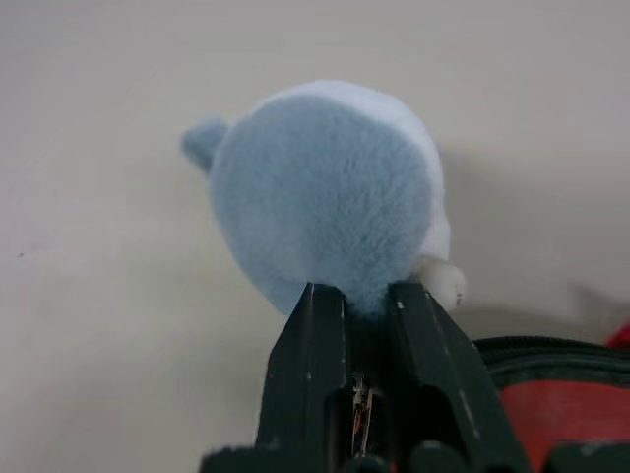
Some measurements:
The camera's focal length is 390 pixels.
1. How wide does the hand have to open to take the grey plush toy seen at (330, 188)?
Around 5.3cm.
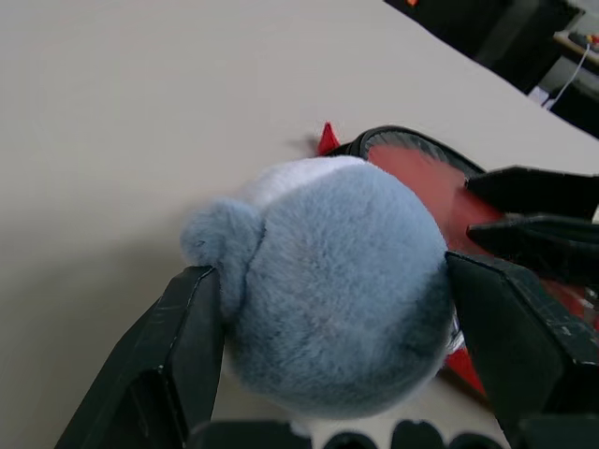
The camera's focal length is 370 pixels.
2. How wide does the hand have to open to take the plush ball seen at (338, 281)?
Around 6.4cm.
